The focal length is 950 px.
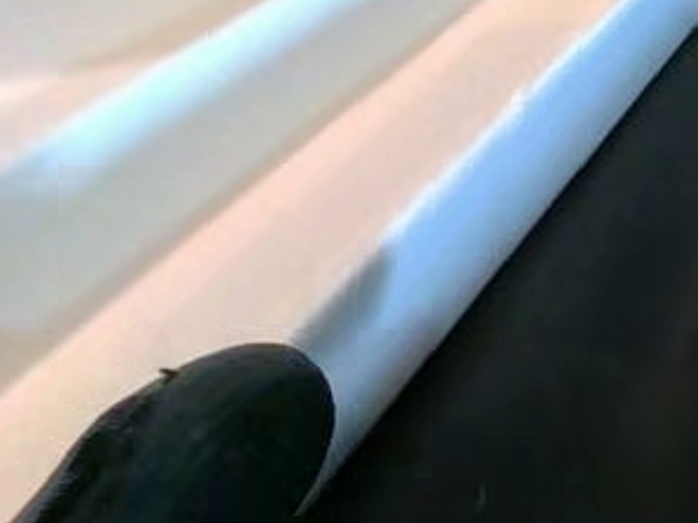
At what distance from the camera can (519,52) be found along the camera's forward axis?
0.705ft

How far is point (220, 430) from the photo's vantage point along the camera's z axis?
0.08m

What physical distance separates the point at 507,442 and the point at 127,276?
66 millimetres

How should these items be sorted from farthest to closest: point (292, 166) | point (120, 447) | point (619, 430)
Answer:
point (292, 166)
point (619, 430)
point (120, 447)

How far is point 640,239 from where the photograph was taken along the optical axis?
0.17 m

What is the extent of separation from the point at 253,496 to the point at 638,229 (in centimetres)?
10.9

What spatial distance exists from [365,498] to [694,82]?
13.7 centimetres

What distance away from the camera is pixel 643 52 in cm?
18.8

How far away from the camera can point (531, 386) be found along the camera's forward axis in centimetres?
14.0

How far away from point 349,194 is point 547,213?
0.120 ft

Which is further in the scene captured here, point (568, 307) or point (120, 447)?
point (568, 307)

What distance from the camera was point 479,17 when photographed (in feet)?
0.74

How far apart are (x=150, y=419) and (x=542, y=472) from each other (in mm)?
65

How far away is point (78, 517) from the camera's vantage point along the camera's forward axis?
70 mm

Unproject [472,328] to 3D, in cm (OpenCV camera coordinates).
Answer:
(2.0, 1.1, 15.1)

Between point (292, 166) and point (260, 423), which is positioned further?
point (292, 166)

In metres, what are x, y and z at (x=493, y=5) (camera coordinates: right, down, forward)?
(0.035, -0.063, 0.230)

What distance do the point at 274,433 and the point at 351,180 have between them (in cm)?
9.6

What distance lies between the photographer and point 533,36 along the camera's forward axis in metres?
0.22

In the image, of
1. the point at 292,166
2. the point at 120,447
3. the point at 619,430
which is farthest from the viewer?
the point at 292,166

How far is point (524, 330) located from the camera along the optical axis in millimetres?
150

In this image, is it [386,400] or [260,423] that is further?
[386,400]

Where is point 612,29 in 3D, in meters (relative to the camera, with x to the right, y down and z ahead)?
(0.047, -0.042, 0.165)
